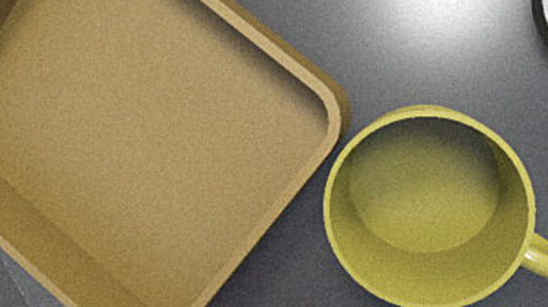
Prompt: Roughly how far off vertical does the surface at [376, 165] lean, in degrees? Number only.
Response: 90

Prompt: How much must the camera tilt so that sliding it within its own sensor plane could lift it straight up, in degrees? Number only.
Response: 74

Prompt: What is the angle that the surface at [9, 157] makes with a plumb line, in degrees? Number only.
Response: 90

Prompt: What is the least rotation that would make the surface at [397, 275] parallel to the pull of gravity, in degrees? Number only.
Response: 1

